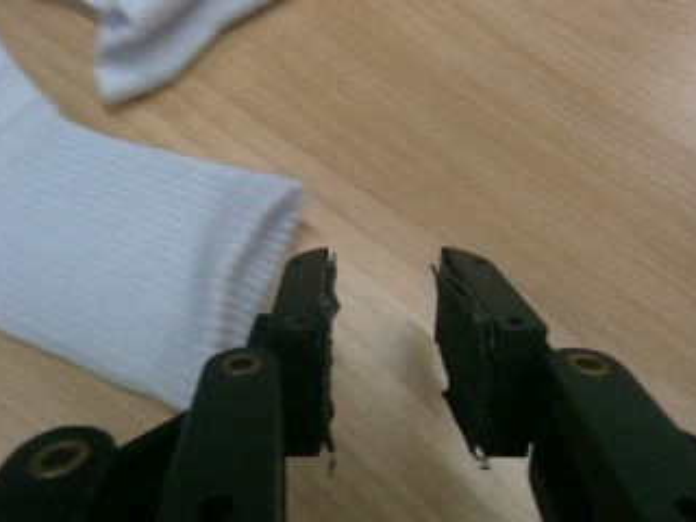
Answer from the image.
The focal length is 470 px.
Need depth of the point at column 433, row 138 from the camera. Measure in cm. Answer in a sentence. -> Seen from the camera, the point at column 433, row 138 lies at a depth of 15.8 cm.
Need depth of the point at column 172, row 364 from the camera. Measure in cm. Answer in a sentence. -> Seen from the camera, the point at column 172, row 364 lies at a depth of 12.8 cm.
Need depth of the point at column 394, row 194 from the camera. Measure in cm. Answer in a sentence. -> Seen from the camera, the point at column 394, row 194 lies at a depth of 15.1 cm.
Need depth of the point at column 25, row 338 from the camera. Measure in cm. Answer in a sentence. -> Seen from the camera, the point at column 25, row 338 lies at a depth of 13.7 cm.
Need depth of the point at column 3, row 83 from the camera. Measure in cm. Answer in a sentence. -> Seen from the camera, the point at column 3, row 83 lies at a depth of 17.7 cm.
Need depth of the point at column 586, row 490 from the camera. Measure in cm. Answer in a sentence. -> Seen from the camera, the point at column 586, row 490 lies at a depth of 5.8 cm.
